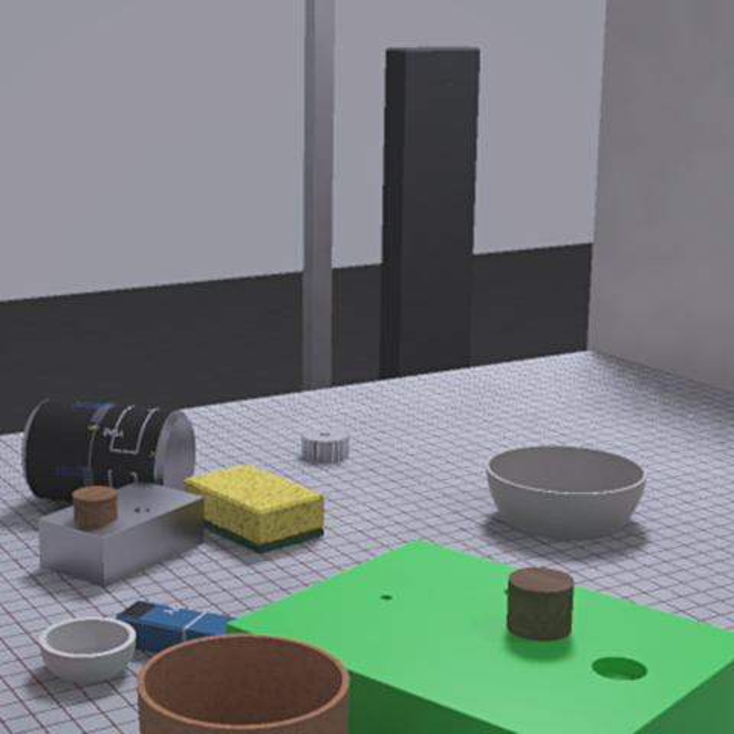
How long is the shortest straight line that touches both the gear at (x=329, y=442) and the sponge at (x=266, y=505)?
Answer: Around 111 millimetres.
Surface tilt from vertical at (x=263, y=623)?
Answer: Around 90 deg.
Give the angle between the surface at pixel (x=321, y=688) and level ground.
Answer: Around 88 deg.
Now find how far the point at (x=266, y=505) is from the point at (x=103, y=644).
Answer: Around 192 millimetres.
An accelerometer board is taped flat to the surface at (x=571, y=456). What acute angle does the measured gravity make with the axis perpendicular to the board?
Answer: Around 81 deg.
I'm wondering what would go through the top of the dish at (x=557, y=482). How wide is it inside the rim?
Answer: Around 109 millimetres.
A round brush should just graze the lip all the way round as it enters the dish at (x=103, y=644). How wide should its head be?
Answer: Around 46 millimetres.
